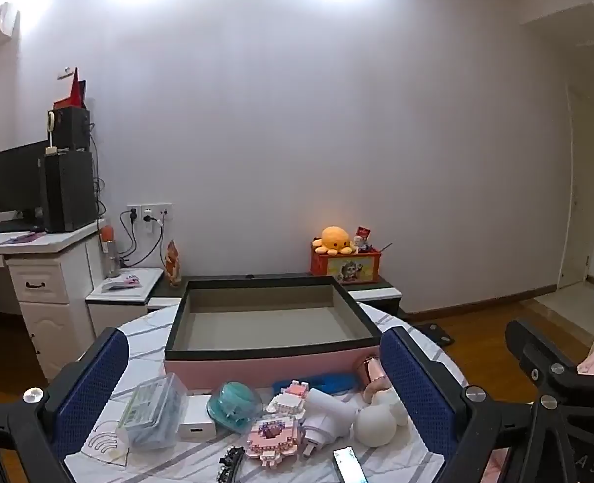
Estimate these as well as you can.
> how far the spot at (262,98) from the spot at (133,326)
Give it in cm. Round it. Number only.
130
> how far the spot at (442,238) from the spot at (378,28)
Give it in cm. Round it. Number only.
134
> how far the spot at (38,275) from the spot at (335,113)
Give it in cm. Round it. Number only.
160
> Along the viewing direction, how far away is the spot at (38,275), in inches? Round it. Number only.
34
